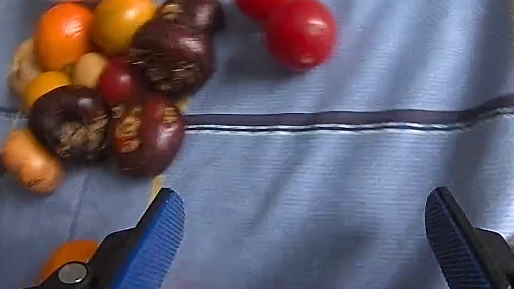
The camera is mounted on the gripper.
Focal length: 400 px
Quick check: the tomato located at x=302, y=26 wider than 1.2 centimeters?
1. No 2. Yes
2.
Which one is more distant from the lens: the tomato located at x=302, y=26 or the orange located at x=122, y=11?
1. the orange 2. the tomato
1.
